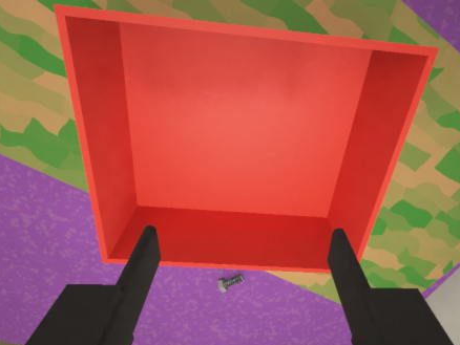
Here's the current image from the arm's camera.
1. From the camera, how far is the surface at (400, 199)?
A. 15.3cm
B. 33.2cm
B
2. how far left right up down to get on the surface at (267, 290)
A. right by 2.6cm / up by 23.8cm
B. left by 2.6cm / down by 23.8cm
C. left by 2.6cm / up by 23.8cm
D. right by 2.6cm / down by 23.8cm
D
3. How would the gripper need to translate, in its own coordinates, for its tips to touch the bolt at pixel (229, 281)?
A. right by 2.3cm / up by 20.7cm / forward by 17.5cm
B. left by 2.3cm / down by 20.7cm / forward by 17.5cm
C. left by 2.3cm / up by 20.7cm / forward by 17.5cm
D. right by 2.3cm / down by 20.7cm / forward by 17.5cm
B
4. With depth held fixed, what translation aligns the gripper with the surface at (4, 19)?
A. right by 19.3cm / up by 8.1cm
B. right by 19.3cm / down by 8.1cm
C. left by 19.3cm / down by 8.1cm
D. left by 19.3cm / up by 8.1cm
D
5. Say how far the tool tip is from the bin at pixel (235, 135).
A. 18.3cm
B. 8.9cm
A
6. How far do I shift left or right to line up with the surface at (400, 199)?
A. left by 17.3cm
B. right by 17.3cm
B
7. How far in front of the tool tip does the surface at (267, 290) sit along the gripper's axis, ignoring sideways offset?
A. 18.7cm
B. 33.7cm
A
